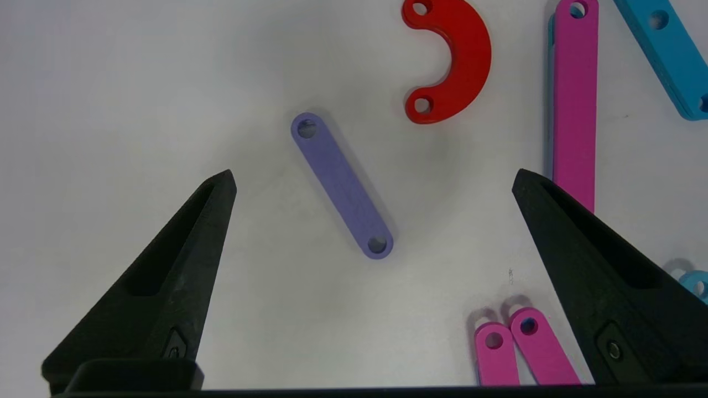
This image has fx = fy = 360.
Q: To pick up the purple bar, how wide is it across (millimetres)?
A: approximately 19 mm
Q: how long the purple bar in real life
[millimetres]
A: approximately 88 mm
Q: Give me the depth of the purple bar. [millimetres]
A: approximately 188 mm
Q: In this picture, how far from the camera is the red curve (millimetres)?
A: approximately 188 mm
